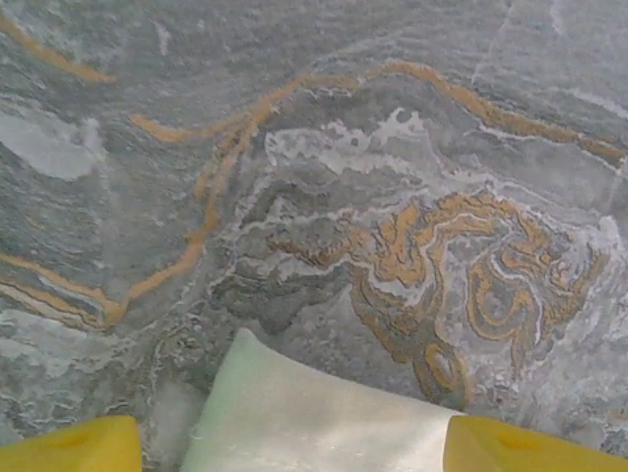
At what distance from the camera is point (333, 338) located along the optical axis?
0.110 m

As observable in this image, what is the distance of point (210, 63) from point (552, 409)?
10.5 cm

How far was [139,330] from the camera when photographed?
105 mm

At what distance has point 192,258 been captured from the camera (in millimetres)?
106

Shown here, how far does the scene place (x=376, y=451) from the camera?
0.357ft

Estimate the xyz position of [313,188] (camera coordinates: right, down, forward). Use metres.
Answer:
(0.000, -0.010, 0.109)

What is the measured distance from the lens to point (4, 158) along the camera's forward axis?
0.334 feet

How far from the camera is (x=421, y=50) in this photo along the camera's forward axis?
0.111 meters

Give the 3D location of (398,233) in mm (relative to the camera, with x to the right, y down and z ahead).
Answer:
(18, 0, 111)

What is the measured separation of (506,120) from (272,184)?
0.052 m

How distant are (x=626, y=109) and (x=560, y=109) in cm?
1.5

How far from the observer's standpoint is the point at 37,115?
0.102 m

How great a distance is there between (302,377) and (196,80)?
0.216 feet

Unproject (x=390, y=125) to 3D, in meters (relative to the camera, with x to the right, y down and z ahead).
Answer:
(0.016, -0.023, 0.110)

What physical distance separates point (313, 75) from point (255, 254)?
3.9cm

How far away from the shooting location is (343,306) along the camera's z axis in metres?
0.110

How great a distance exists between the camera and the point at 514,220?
0.372 ft
